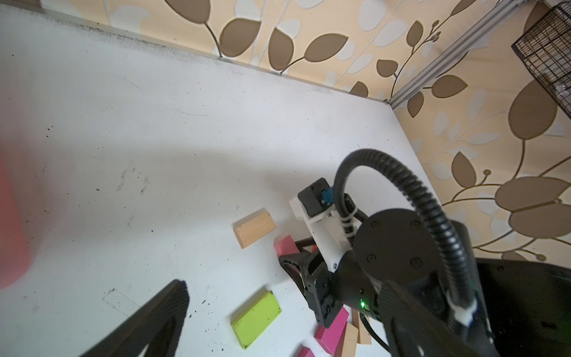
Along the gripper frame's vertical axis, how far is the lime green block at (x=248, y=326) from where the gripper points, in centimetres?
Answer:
Down: 17.4 cm
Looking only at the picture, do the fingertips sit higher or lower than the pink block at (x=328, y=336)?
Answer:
Higher
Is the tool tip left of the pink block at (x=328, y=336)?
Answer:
Yes
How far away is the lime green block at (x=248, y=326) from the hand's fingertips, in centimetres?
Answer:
About 19.5 cm
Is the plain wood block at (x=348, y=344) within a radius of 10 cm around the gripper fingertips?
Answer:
No
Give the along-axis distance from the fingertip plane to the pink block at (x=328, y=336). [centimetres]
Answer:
About 9.6 cm
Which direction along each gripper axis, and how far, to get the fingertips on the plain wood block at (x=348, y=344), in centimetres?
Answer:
Right: 9.4 cm, down: 25.0 cm, forward: 9.6 cm
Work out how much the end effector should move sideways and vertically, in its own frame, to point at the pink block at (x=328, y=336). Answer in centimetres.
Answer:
Right: 6.2 cm, down: 23.1 cm
